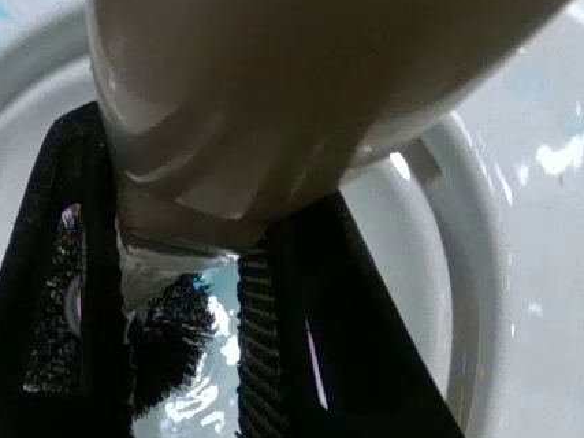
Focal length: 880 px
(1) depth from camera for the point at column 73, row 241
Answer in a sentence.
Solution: From where the picture was taken, the point at column 73, row 241 is about 0.100 metres away.
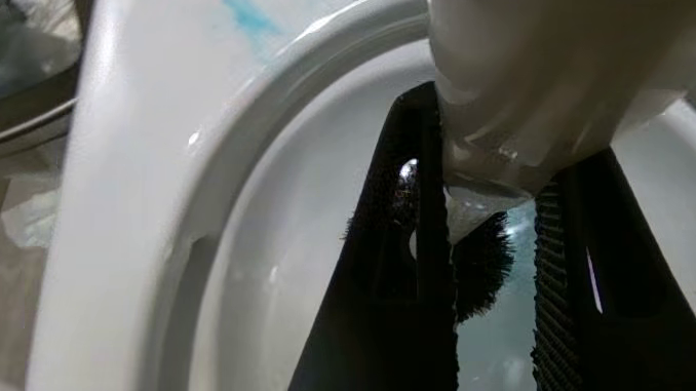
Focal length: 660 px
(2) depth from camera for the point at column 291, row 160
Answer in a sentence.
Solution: From where the picture was taken, the point at column 291, row 160 is about 0.344 metres away.
